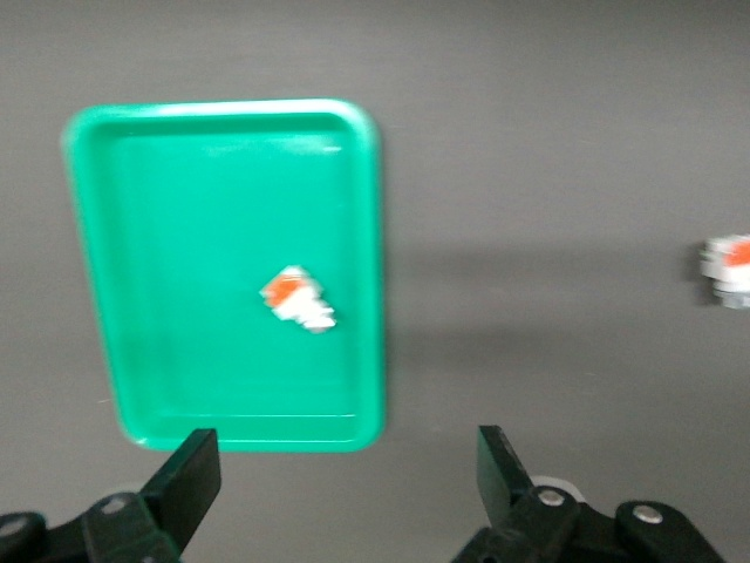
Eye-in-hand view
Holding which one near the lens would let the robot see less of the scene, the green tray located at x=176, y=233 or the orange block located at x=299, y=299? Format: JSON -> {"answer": "the green tray"}
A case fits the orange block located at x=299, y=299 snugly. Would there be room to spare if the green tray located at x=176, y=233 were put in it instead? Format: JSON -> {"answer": "no"}
